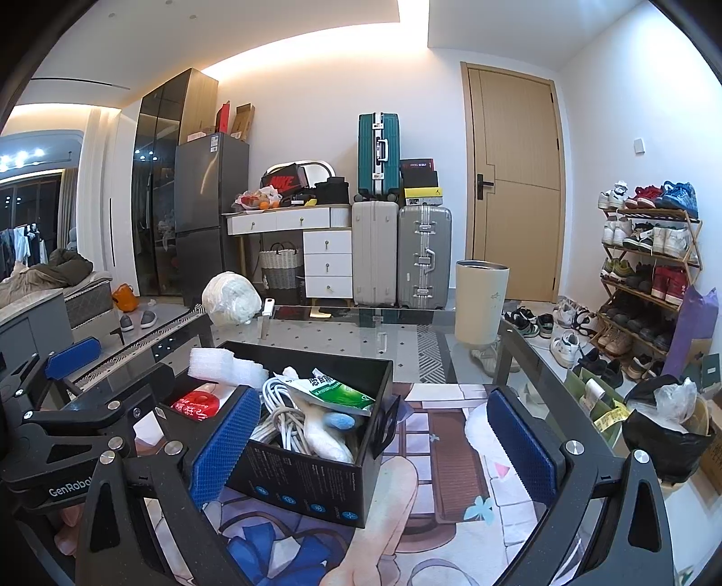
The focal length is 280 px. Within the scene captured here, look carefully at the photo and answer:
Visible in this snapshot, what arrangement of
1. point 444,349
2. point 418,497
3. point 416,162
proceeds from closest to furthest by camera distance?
point 418,497
point 444,349
point 416,162

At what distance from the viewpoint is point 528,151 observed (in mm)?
1778

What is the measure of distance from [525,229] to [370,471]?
2389mm

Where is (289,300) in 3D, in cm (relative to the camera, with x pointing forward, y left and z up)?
(202.1, 64.1, 8.6)

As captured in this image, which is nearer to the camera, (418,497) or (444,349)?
(418,497)

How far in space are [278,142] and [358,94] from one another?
811 mm

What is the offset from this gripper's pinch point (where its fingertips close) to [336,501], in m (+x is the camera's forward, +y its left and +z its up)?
(0.007, 0.023, -0.076)

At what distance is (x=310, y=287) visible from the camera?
1.91m

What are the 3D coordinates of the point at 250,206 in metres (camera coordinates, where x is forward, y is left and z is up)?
(1.765, 0.897, 0.770)

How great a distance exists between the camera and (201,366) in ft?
0.56

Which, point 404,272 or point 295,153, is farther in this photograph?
point 295,153

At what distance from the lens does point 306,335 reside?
48.8cm

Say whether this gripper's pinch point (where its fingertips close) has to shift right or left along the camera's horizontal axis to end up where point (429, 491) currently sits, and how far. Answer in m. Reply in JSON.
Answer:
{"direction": "right", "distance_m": 0.040}

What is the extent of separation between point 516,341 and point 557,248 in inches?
85.32

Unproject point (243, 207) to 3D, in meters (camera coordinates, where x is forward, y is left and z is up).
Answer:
(1.769, 0.956, 0.771)

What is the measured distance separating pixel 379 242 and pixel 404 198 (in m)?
0.35

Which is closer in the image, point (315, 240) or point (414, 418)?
point (414, 418)

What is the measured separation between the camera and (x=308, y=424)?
165 mm

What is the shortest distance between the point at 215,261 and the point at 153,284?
40.91 inches

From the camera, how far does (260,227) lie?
179.1cm

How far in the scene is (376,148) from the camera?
156.7 centimetres

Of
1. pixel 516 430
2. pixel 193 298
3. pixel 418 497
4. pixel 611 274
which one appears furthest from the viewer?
pixel 193 298

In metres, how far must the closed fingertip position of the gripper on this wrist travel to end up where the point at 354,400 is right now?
0.09

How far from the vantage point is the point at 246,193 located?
1816 millimetres

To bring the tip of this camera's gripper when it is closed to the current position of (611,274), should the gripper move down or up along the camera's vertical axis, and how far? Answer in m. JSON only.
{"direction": "up", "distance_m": 0.249}

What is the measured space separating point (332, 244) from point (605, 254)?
1971 mm

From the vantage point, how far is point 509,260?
83.25 inches
